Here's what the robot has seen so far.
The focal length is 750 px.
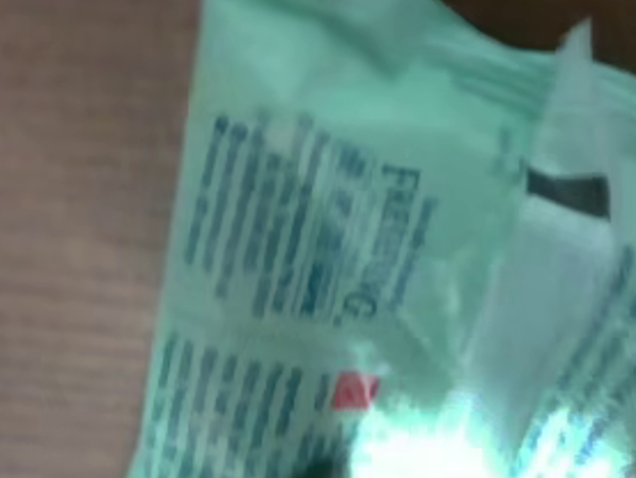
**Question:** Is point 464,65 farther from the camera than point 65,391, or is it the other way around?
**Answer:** Point 65,391.

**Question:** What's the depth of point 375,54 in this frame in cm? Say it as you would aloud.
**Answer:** Nine centimetres.

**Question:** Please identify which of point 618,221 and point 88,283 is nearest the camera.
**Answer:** Point 618,221.

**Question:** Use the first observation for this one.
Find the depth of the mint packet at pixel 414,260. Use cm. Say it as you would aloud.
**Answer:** Nine centimetres.

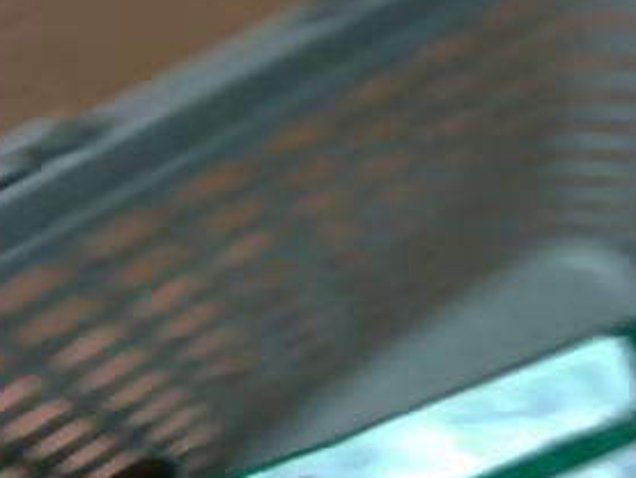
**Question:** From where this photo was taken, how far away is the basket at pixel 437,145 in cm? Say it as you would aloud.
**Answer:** Thirty-four centimetres.

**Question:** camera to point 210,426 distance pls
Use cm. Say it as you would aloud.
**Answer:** Forty centimetres.

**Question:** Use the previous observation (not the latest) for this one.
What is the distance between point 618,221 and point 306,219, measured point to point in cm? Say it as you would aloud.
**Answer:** Four centimetres.

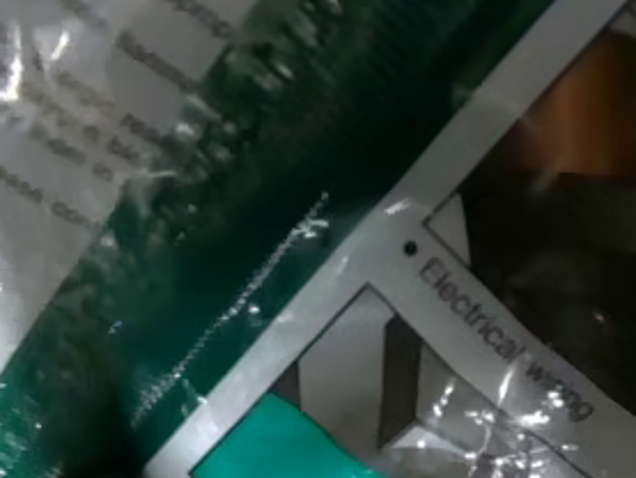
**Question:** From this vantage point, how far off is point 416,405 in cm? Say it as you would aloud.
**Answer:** Nine centimetres.

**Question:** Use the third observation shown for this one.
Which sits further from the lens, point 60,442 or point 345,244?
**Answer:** Point 60,442.

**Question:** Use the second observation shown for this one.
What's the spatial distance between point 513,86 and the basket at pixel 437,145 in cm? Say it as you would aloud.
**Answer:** Five centimetres.

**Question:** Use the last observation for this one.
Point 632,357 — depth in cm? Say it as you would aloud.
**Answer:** Eight centimetres.

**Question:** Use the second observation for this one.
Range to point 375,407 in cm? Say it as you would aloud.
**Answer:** Forty-four centimetres.

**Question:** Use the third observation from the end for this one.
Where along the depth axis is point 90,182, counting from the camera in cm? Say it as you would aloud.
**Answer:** Eleven centimetres.

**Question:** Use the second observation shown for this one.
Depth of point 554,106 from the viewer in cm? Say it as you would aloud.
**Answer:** Thirty-six centimetres.

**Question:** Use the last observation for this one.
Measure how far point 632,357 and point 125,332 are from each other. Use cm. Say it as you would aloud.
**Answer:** Six centimetres.

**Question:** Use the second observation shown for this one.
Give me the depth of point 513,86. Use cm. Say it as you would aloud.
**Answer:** Thirty-four centimetres.

